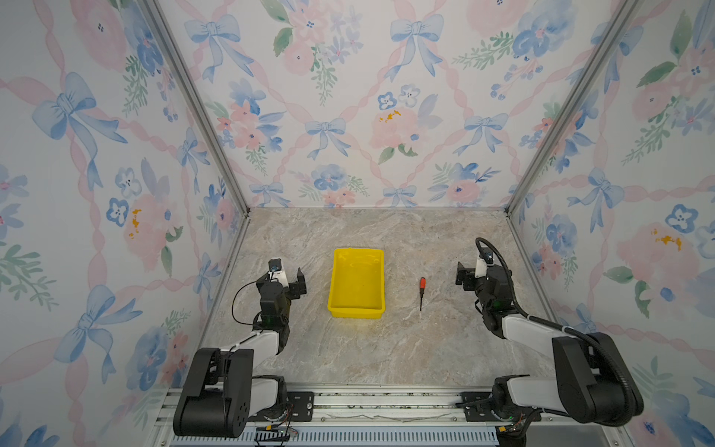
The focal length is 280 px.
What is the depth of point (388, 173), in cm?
111.8
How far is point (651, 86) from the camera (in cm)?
66.2
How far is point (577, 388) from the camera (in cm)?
43.2
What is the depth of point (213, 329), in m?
0.89
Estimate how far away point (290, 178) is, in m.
1.13
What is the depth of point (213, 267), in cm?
102.2
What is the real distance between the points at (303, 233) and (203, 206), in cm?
36.8
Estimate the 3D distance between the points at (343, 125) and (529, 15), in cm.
59.0
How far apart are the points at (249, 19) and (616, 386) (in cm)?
111.1
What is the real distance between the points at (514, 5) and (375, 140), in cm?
51.6
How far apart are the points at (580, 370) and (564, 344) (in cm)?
4.1
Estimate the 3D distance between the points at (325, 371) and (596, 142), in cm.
103.6
